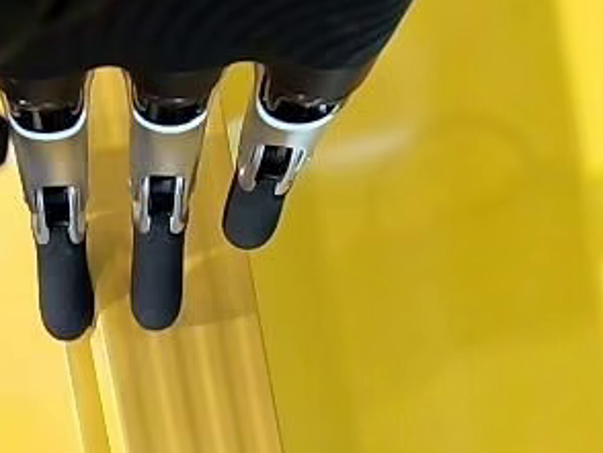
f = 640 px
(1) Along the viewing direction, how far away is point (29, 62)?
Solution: 74 millimetres.
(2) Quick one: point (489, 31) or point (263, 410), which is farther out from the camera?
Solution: Point (489, 31).
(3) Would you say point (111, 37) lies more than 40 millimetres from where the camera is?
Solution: Yes.
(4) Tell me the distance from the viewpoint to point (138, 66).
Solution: 80 millimetres.
